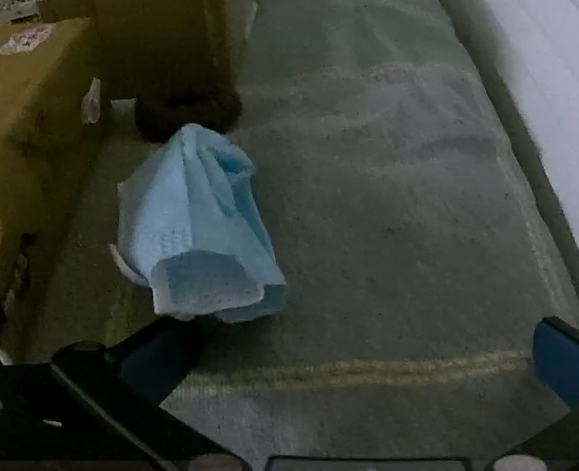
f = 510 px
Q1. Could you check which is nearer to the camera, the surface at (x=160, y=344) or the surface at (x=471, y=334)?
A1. the surface at (x=160, y=344)

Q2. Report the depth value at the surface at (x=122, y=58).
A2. 0.220m

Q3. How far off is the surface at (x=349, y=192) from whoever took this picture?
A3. 0.186m

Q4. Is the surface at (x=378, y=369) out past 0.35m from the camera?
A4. no

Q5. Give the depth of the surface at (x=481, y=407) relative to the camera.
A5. 0.134m

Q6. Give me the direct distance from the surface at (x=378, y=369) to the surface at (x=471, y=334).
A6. 0.031m

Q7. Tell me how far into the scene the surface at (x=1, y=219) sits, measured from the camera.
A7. 0.142m

